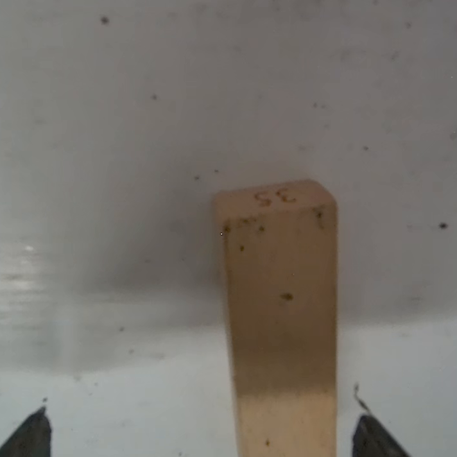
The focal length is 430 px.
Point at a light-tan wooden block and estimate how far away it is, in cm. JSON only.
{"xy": [275, 222], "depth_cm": 8.7}
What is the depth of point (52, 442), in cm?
11.7
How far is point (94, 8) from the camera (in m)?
0.082
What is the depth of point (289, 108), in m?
0.093
